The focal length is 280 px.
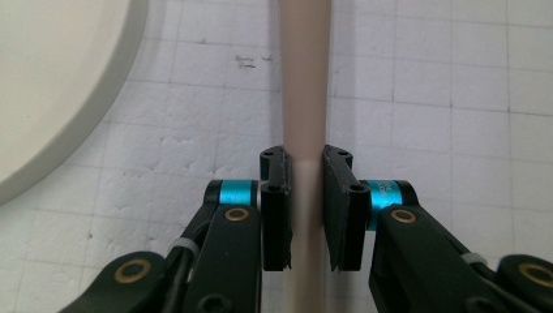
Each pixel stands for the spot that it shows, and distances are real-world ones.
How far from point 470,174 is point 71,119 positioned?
0.160 m

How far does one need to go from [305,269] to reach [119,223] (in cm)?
7.6

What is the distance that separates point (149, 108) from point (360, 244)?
9.9 cm

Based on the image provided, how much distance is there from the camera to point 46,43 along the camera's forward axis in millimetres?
114

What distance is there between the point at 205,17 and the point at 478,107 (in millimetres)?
124

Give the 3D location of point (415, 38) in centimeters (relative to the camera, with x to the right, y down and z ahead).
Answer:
(6.1, -5.2, 12.3)

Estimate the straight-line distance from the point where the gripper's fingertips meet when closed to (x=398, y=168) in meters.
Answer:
0.039

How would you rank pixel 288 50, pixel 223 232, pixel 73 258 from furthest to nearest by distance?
pixel 73 258, pixel 288 50, pixel 223 232

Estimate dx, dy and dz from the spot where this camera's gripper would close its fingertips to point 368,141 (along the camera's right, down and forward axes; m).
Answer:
(0.028, -0.013, 0.004)

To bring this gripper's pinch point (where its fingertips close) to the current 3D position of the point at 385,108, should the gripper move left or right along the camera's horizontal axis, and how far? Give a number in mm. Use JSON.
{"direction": "right", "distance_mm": 36}

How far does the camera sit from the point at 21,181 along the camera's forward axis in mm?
111

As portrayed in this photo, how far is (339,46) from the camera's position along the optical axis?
0.404 feet

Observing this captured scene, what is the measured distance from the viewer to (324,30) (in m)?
0.090

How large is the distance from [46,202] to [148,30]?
0.085 meters

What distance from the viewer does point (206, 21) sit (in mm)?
127

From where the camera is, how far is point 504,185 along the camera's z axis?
11.2 cm

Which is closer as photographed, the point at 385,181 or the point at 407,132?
the point at 385,181

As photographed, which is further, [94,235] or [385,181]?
[94,235]

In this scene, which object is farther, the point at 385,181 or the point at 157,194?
the point at 157,194

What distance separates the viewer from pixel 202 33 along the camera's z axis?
0.126m

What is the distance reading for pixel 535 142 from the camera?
0.376ft

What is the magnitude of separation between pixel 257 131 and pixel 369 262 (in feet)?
0.217

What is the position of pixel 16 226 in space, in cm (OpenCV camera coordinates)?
(-10.5, 2.9, 11.3)

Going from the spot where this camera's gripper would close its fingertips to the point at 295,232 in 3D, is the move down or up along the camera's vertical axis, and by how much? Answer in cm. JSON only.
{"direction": "down", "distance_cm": 1.7}

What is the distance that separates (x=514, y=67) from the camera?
0.120 m

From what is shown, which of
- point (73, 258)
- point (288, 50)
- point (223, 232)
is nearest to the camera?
point (223, 232)

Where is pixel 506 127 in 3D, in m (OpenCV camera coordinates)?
(0.096, -0.012, 0.116)
